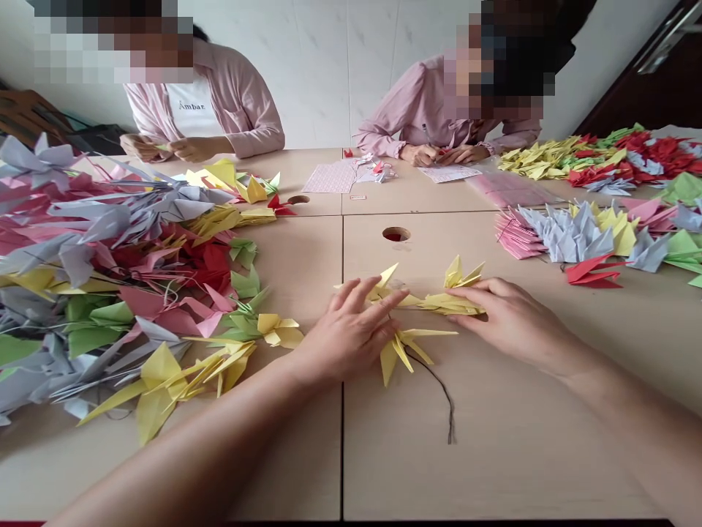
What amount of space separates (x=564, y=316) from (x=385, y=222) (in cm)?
33.7

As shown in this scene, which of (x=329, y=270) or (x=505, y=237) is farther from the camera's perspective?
(x=505, y=237)

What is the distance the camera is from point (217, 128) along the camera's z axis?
2.443 feet

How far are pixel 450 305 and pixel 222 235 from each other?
0.409 m

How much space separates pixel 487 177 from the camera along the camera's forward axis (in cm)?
58.3

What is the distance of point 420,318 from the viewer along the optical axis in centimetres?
30.8

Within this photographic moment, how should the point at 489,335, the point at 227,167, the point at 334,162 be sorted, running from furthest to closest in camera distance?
the point at 334,162
the point at 227,167
the point at 489,335

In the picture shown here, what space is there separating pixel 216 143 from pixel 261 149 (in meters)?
0.137

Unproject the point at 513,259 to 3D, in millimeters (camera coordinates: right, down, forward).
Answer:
(271, -8, 385)

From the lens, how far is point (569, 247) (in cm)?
38.2

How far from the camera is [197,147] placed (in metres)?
0.651

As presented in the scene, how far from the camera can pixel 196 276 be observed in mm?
328

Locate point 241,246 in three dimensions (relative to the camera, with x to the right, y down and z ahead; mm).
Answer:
(-196, -40, 408)

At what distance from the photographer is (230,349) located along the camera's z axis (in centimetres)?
26.3

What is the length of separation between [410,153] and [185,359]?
2.638 ft

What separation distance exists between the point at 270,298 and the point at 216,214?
194 millimetres

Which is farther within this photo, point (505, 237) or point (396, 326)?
point (505, 237)

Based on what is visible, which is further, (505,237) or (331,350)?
(505,237)

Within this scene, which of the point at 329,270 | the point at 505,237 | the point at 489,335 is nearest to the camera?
the point at 489,335

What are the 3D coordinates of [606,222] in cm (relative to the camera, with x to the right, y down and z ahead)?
(44.5, -9.4, 40.4)

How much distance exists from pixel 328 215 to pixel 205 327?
1.163 ft

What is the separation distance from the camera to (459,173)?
0.607 meters

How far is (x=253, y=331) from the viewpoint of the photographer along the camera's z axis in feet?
0.930
